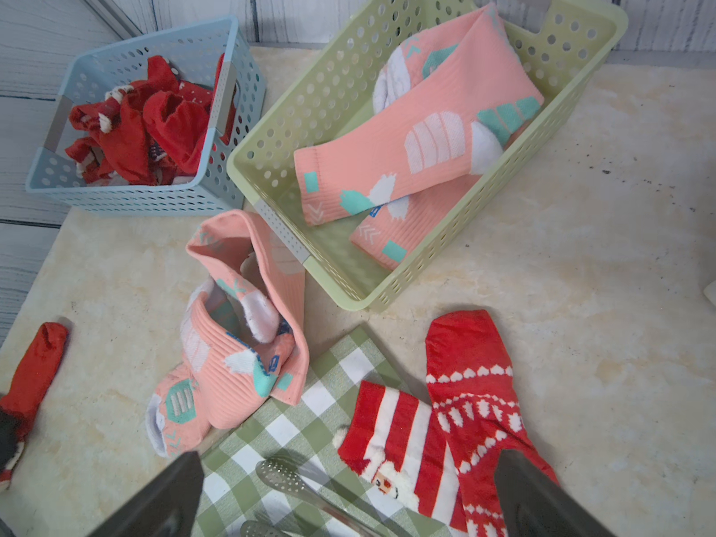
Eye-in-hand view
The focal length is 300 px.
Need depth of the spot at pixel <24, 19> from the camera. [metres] 0.447 m
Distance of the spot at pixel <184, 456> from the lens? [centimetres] 8.9 cm
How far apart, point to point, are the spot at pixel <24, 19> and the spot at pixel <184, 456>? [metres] 0.683 m
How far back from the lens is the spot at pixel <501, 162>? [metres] 0.231 m
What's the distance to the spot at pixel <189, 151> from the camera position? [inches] 13.9 in
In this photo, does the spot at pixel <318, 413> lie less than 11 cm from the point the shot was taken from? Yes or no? No
